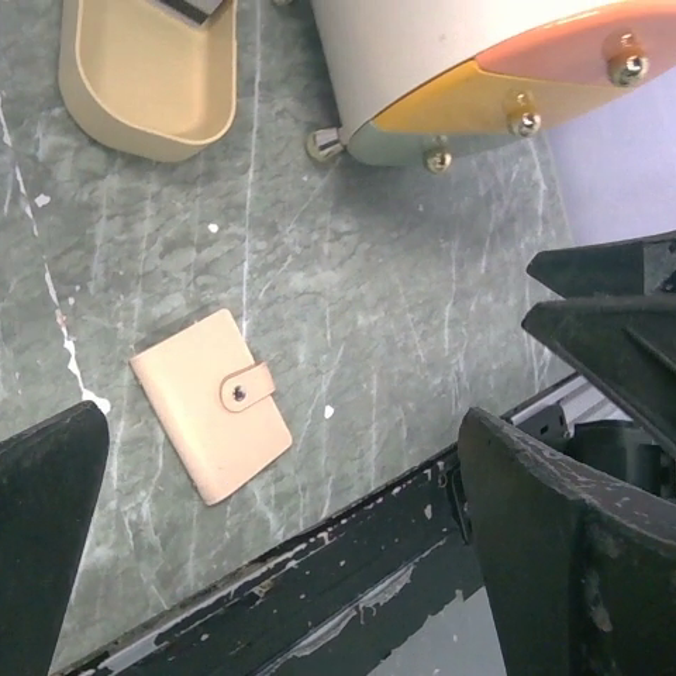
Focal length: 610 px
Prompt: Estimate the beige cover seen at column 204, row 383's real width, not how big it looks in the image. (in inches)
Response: 3.1

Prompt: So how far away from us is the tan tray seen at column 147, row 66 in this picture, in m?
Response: 0.400

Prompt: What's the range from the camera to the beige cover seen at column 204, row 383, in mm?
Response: 384

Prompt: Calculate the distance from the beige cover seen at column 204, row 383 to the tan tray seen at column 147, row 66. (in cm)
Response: 21.3

